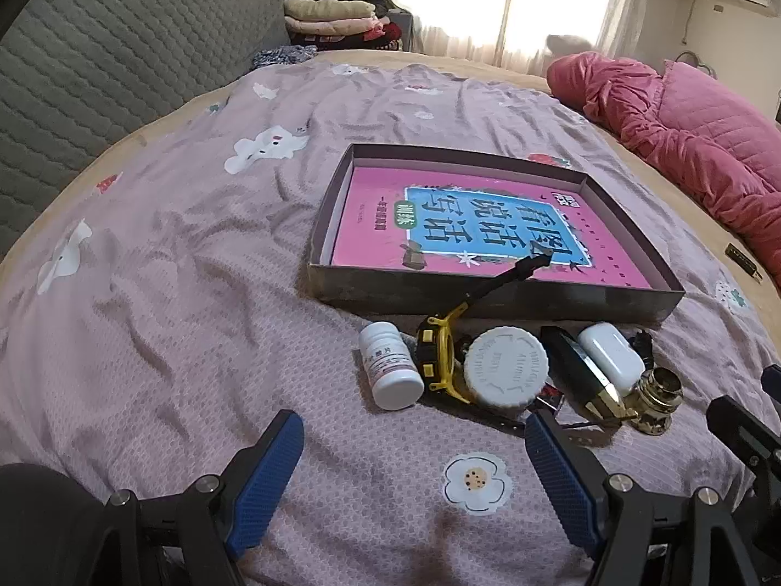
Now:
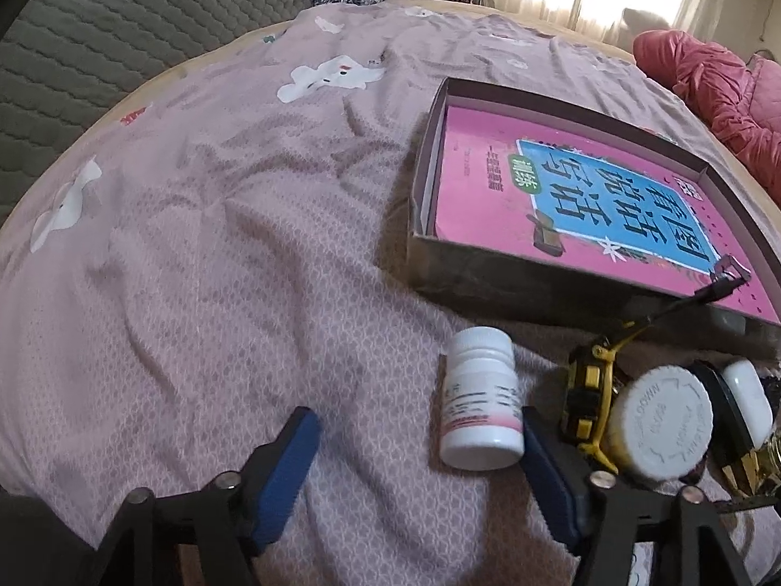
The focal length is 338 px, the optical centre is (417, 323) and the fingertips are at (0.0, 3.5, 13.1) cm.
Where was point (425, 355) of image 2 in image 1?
[325, 337]
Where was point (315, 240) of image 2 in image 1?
[256, 275]
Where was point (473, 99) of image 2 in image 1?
[375, 159]
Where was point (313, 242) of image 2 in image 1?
[255, 276]
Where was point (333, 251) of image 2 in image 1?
[266, 280]
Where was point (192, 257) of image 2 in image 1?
[174, 293]
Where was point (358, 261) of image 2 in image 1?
[282, 285]
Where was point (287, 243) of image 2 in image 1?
[238, 279]
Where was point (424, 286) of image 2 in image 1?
[324, 296]
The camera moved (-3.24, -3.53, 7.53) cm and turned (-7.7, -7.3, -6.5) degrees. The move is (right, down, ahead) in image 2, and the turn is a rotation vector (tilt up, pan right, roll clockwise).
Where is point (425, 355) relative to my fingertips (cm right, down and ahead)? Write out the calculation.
Match in image 1: (325, 337)
Lens distortion: small
Without the rotation = (325, 337) rotated by (7.7, 7.3, 6.5) degrees = (371, 284)
Parallax in y = 284 - 355 = -71 px
Pixels from centre = 284 - 323 = -39 px
Depth = (focal length · move down - pixels from centre · move ahead) / parallax = (338 · (-3.53) - (-39) · 7.53) / (-71) = (-1193.14 - (-293.67)) / (-71) = -899.47 / (-71) = 12.7 cm
Right of the camera = (x - centre x) · depth / focal length = (425 - 417) · 12.7 / 338 = 0.3 cm
Down from the camera = (y - centre y) · depth / focal length = (355 - 323) · 12.7 / 338 = 1.2 cm
Offset = (right, down, depth) - fingertips = (0.3, 1.2, 12.7) - (0.0, 3.5, 13.1) = (0.3, -2.3, -0.4) cm
Would closing now pinch that exact spot? no
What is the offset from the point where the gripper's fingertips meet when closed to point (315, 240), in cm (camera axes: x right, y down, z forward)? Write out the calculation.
Match in image 1: (256, 275)
Lens distortion: too large to triangulate
Estimated depth ≈ 14.5 cm
Right of the camera ≈ -4.6 cm
Down from the camera ≈ -3.8 cm
Offset = (right, down, depth) - fingertips = (-4.6, -3.8, 14.5) - (0.0, 3.5, 13.1) = (-4.6, -7.3, 1.4) cm
Would closing now pinch that exact spot? no
